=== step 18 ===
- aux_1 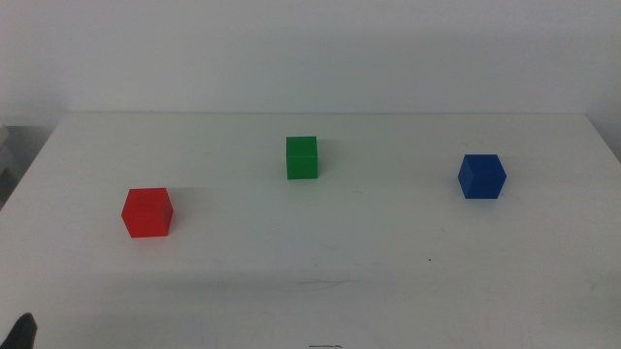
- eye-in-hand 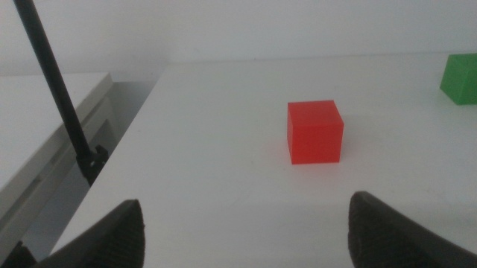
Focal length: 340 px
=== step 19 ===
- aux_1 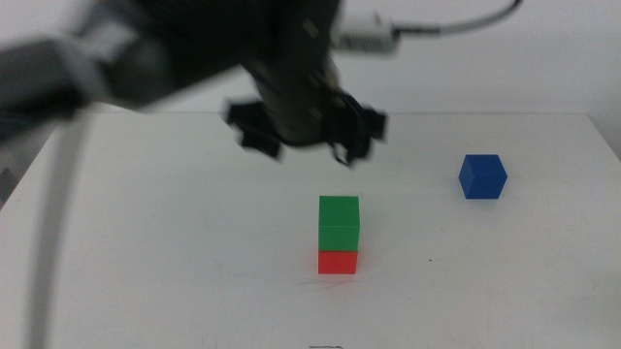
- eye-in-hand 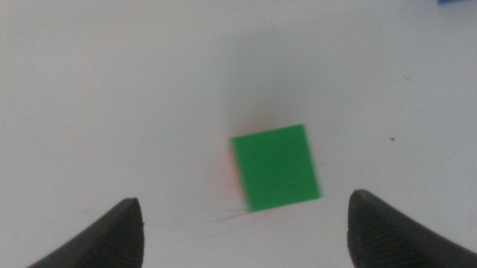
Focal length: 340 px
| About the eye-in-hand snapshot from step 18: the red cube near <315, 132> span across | 0.055 m |
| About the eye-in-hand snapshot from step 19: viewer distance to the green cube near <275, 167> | 0.200 m |
